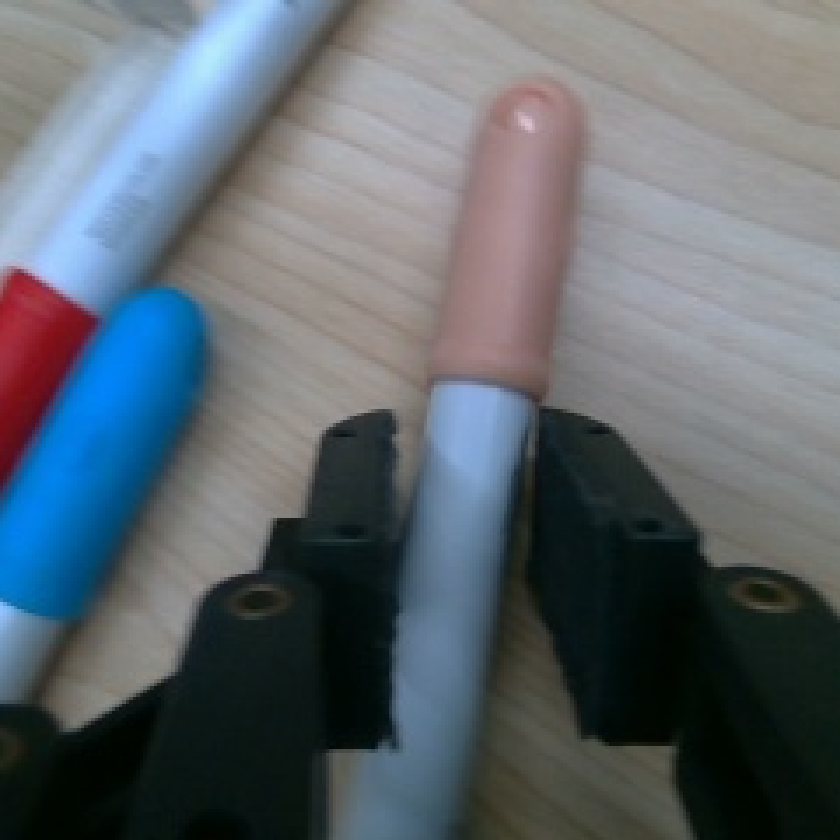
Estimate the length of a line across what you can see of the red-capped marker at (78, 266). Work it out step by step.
Physical span ≈ 1.3 cm
Edge pixels: (44, 242), (121, 297)
Apparent span = √((121 − 44)² + (297 − 242)²) = 95 px
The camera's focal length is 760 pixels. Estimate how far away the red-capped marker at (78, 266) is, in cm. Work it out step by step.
Distance from the camera = focal length × physical span / apparent span = 760 × 1.3 / 95 = 10.4 cm
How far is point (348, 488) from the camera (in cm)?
7.7
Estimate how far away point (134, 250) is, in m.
0.110
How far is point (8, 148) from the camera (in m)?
0.127
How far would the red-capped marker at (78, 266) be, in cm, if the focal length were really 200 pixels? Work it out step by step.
Distance from the camera = focal length × physical span / apparent span = 200 × 1.3 / 95 = 2.7 cm
